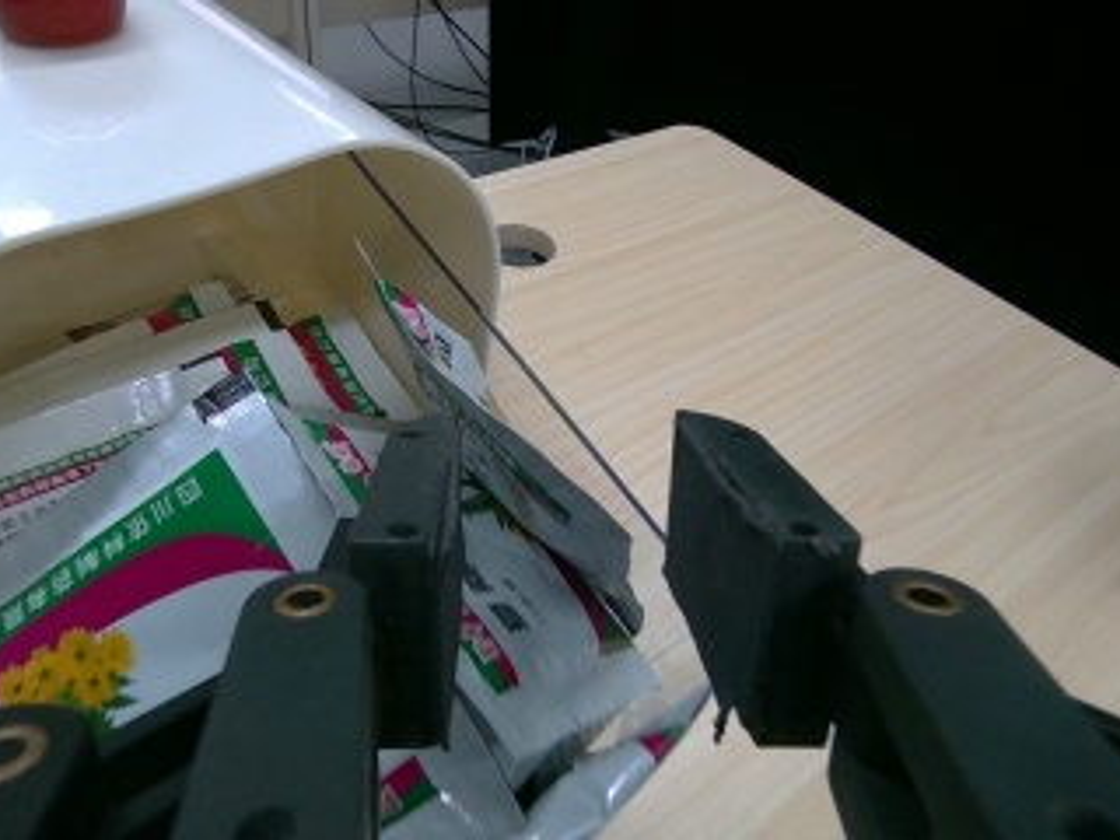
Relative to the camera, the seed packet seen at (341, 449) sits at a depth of 14 cm.
